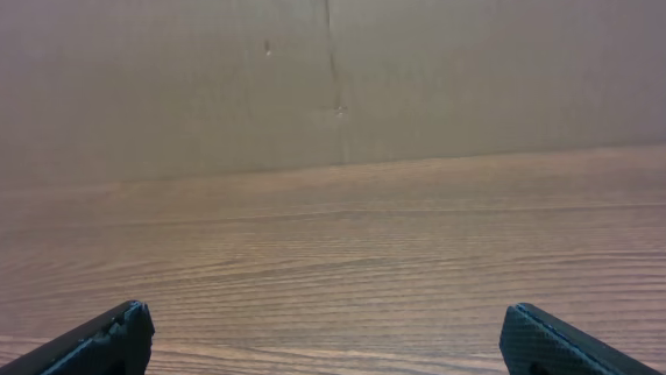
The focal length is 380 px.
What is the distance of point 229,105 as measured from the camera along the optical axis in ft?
2.088

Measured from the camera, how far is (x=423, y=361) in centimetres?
29.0

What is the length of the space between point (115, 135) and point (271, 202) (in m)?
0.357

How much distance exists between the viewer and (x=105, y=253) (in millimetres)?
500

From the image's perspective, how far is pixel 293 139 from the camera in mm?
649

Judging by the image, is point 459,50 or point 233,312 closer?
point 233,312

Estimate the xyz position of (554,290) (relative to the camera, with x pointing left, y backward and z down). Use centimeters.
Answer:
(-19.6, -33.6, 9.1)

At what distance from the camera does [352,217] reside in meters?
0.495

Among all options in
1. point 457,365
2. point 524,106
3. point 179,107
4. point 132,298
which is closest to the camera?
point 457,365

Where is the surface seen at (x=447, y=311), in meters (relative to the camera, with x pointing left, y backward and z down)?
(-0.100, -0.332, 0.108)

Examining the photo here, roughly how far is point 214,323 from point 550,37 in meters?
0.569

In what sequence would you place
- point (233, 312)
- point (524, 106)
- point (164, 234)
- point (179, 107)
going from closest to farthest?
point (233, 312)
point (164, 234)
point (524, 106)
point (179, 107)

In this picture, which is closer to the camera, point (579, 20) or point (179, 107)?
point (579, 20)

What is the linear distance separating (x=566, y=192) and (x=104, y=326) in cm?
52.4

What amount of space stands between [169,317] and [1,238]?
0.423 metres

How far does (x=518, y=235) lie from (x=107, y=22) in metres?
0.679

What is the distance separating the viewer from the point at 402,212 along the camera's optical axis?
48.7cm

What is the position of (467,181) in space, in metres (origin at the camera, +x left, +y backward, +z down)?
(-0.190, -0.537, -0.009)

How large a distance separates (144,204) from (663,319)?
2.165 ft

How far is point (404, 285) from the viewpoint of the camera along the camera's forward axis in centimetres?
36.8

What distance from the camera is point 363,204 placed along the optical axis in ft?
1.706

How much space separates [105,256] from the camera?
1.609ft

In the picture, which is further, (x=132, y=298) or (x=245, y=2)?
(x=245, y=2)
